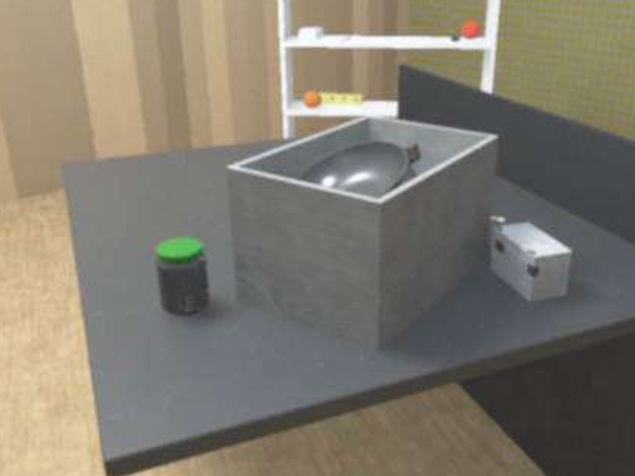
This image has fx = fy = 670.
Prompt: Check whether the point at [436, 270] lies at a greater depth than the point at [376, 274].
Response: Yes.

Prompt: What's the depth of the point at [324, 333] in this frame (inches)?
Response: That's 38.2 inches.

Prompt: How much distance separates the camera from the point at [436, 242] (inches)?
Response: 39.4 inches or so.

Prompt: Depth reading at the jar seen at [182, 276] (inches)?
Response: I'd estimate 39.2 inches.

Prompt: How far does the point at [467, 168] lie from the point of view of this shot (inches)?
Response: The camera is 40.7 inches from the point at [467, 168].

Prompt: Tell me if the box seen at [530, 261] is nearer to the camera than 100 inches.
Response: Yes.

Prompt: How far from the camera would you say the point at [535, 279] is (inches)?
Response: Looks like 40.3 inches.

